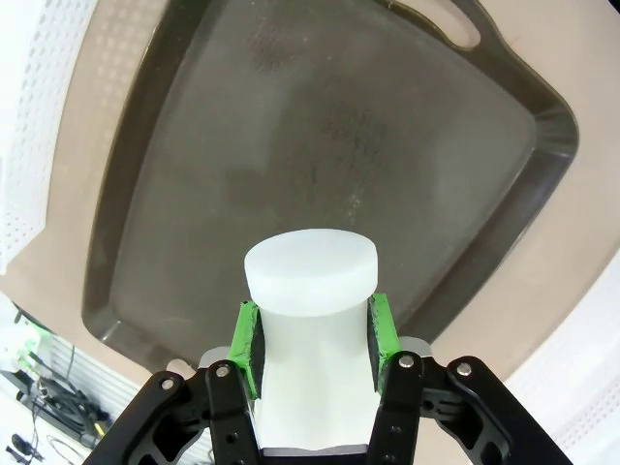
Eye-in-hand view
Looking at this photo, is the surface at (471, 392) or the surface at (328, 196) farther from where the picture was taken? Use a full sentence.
In terms of distance to the camera, between the surface at (471, 392) and the surface at (328, 196) the larger belongs to the surface at (328, 196).

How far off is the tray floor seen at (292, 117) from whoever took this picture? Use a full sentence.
The z-distance from the camera to the tray floor seen at (292, 117) is 22.3cm.

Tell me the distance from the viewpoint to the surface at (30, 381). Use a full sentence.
Looking through the camera, the surface at (30, 381) is about 59.3cm away.

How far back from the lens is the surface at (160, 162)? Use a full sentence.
Seen from the camera, the surface at (160, 162) lies at a depth of 24.2cm.

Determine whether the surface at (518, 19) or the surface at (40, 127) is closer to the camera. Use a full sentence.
Of the surface at (518, 19) and the surface at (40, 127), nearest the camera position is the surface at (518, 19).

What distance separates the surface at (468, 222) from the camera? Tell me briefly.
The surface at (468, 222) sits 24.4cm from the camera.

